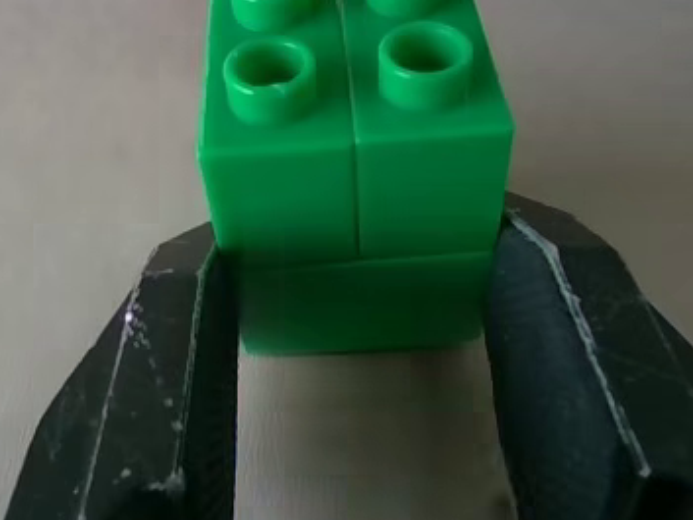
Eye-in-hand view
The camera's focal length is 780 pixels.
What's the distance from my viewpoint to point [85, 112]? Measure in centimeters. 13
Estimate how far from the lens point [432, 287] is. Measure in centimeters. 10
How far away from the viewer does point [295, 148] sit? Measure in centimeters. 8
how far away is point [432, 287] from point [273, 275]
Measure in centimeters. 2
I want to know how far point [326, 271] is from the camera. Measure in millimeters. 94
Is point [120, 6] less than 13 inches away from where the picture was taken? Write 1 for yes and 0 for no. 1
